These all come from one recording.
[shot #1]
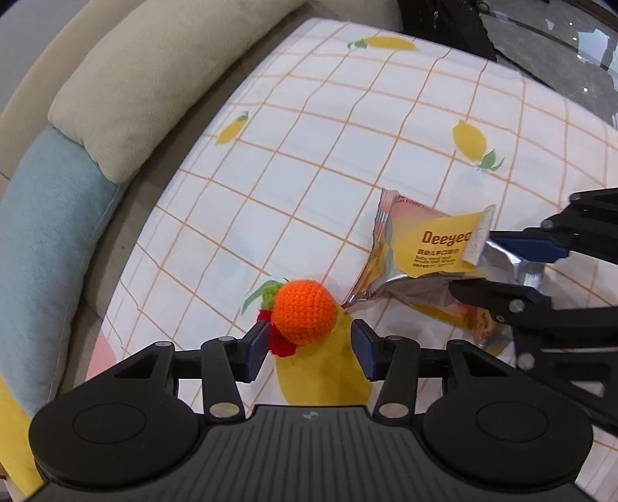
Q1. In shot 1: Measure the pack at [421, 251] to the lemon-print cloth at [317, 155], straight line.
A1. around 13.5 cm

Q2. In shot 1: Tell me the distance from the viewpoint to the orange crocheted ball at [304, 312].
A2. around 14.9 cm

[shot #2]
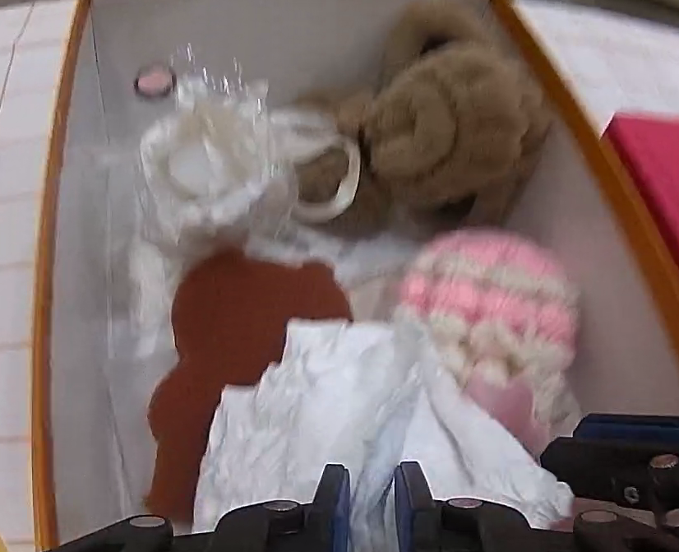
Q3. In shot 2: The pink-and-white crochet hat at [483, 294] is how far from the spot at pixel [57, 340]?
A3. around 16.1 cm

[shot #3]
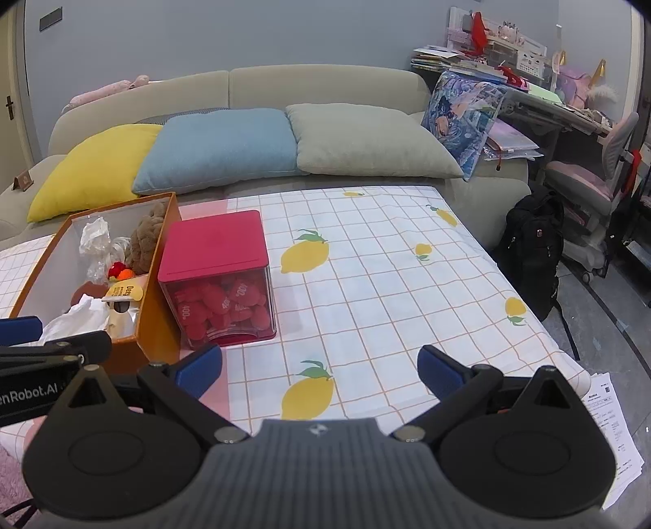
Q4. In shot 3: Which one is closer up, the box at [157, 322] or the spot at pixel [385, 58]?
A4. the box at [157, 322]

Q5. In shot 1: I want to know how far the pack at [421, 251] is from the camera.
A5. around 13.6 cm

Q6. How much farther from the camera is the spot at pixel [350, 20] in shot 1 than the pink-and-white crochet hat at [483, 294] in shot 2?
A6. 16.5 cm

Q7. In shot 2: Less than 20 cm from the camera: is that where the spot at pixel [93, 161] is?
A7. nope

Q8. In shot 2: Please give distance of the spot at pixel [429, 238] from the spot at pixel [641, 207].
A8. around 12.1 cm

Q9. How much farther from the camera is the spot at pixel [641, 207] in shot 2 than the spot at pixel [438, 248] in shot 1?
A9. 8.5 cm

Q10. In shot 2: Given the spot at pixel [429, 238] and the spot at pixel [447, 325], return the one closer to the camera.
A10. the spot at pixel [447, 325]

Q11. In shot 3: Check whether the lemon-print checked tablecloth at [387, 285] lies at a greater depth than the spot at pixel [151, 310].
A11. yep

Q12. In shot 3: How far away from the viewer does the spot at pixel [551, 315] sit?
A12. around 90.6 cm

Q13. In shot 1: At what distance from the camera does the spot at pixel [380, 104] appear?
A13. around 22.5 cm

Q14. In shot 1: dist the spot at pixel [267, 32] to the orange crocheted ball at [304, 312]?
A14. around 37.9 cm

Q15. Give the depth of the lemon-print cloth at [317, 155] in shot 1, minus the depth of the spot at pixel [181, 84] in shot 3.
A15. -82.5 cm

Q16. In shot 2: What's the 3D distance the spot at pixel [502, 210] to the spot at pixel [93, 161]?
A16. around 19.4 cm

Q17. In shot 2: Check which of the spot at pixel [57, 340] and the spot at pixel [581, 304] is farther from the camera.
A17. the spot at pixel [581, 304]

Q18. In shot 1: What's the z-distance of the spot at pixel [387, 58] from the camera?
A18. around 24.4 cm

